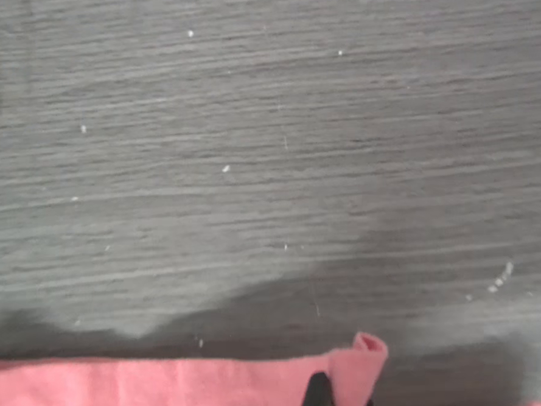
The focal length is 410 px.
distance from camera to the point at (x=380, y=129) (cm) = 13.5
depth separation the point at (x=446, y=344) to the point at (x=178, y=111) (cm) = 2.4
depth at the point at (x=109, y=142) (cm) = 16.2
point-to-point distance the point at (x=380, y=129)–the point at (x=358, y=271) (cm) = 4.6
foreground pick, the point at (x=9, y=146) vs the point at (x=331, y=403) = point at (x=331, y=403)
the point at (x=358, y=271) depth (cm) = 13.8
